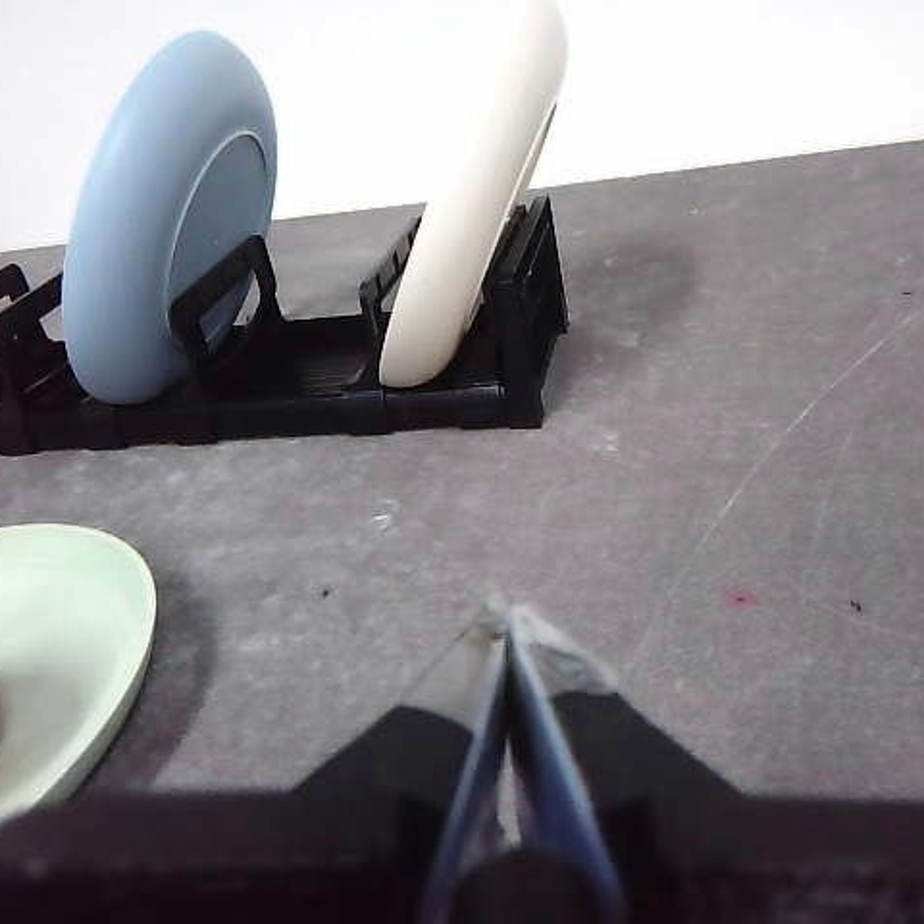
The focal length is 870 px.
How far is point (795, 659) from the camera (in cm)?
27.6
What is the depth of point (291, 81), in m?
0.75
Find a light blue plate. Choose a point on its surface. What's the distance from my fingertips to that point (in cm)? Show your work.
Where the fingertips would meet: pixel (509, 626), depth ~ 13.4 cm
Light blue plate: pixel (179, 183), depth ~ 38.9 cm
Forward = object depth - fingertip depth = 38.9 - 13.4 = 25.5 cm
Right of the fingertips ~ -14.7 cm
Down from the fingertips ~ -14.9 cm
Total distance = sqrt(forward**2 + right**2 + down**2) = sqrt(25.5**2 + (-14.7)**2 + (-14.9)**2) = 33.0 cm
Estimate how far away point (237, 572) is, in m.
0.37
